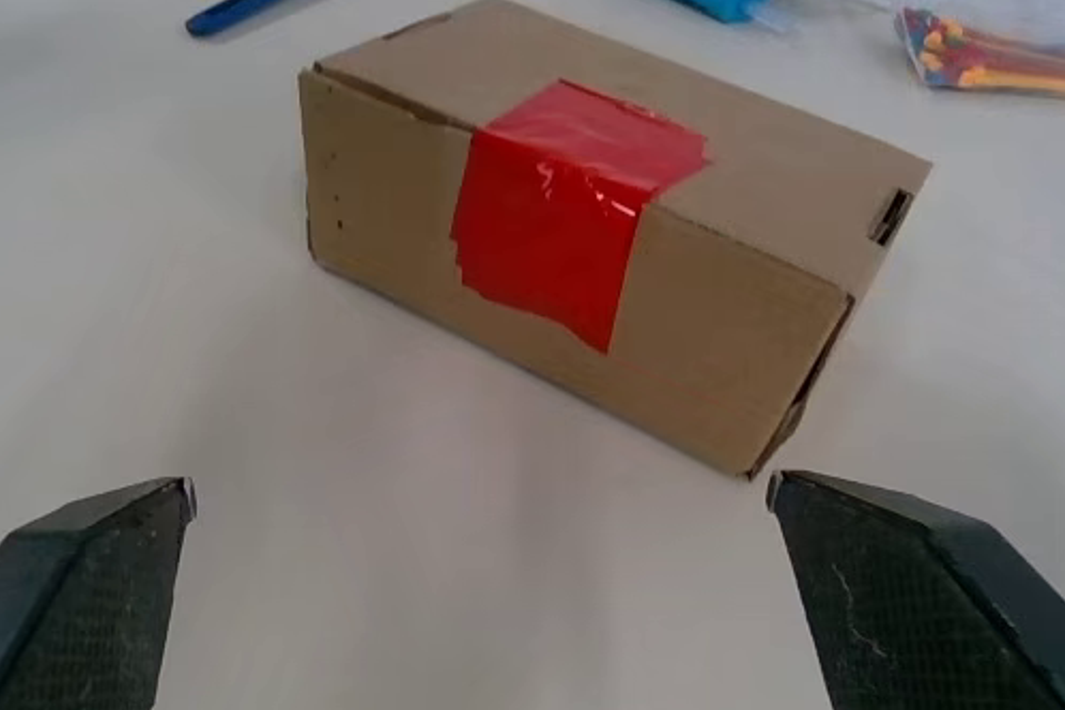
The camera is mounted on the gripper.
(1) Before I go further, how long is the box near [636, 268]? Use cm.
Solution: 14.9 cm.
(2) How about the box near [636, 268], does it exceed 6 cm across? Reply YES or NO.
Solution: YES.
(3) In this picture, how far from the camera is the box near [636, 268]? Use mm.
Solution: 206 mm.
